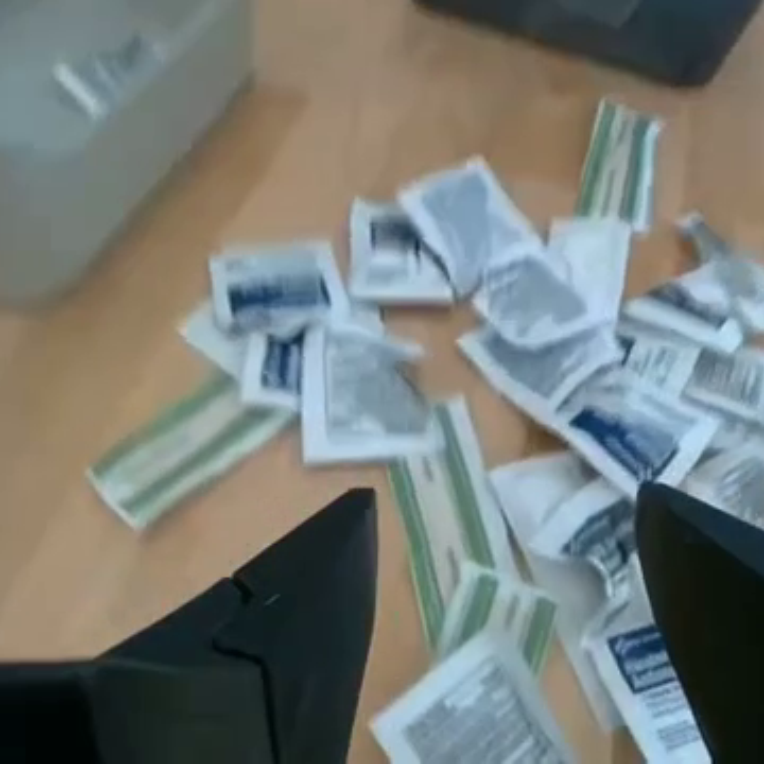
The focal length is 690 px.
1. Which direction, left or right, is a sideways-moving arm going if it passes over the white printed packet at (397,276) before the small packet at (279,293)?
left
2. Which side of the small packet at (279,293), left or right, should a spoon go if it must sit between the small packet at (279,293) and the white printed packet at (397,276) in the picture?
right
